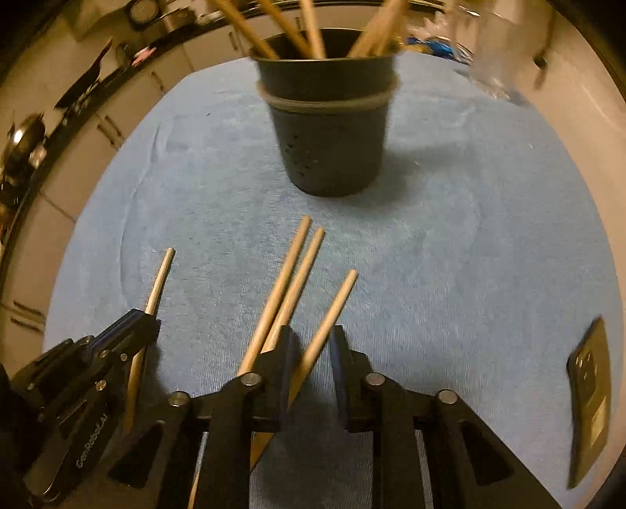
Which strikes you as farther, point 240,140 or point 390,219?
point 240,140

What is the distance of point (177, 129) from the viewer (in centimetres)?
24.1

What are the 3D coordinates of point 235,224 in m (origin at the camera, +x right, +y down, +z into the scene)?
(-0.051, -0.033, 0.164)

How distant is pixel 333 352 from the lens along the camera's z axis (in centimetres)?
11.0

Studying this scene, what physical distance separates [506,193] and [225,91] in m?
0.364

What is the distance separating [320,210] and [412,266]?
2.76 inches

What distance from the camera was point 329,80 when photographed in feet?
0.255

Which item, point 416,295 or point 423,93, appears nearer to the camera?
point 416,295

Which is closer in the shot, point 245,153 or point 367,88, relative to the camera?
point 367,88

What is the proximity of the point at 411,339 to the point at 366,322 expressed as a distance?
0.027m

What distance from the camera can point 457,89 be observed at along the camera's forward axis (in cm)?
20.9

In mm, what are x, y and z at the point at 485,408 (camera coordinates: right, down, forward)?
(105, 82, 95)

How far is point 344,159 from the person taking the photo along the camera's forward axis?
127mm

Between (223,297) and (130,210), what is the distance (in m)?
0.163

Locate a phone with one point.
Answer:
(591, 396)

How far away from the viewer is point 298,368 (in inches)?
4.78

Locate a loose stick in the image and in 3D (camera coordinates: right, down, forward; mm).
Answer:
(331, 313), at (13, 24, 129)

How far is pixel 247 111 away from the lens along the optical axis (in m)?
0.224

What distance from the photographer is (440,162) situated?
16.2 cm
